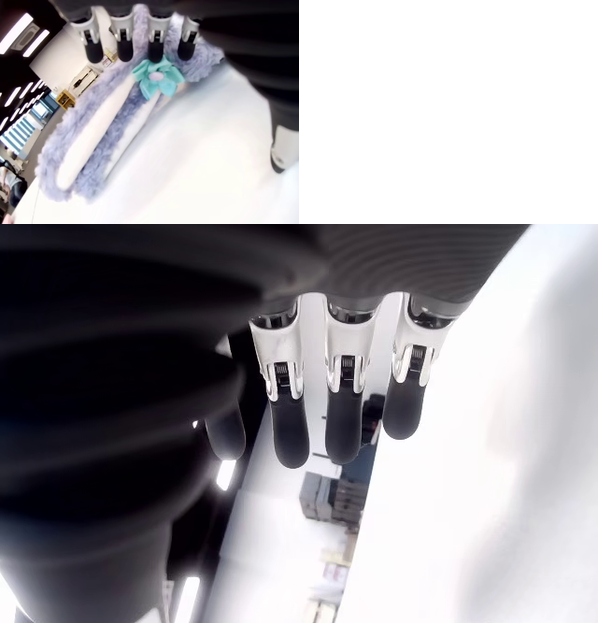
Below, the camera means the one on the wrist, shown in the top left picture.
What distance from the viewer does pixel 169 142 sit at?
154mm

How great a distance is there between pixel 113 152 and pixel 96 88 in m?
0.061

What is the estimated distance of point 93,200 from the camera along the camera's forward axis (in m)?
0.174

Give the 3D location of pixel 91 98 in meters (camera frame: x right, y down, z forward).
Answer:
(-0.046, -0.012, 0.154)

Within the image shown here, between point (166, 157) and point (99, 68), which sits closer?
point (166, 157)

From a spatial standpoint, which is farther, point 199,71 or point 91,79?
point 91,79

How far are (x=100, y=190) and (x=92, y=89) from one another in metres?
0.096

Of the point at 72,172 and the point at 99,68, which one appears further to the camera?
the point at 99,68

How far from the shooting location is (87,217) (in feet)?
0.528

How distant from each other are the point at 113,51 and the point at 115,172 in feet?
17.785

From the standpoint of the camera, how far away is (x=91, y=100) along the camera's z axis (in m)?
0.154

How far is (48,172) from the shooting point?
0.139 meters

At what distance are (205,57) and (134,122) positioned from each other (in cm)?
9.0

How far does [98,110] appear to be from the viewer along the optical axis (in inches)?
6.02

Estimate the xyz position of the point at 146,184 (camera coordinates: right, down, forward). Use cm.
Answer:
(-0.2, 5.3, 13.8)

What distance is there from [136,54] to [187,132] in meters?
0.075

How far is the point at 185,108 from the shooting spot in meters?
0.170

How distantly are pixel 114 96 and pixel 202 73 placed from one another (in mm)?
77

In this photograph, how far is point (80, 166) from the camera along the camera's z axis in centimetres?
15.8

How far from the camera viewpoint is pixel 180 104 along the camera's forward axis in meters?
0.181

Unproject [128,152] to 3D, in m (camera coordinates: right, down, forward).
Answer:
(-0.020, 0.039, 0.189)
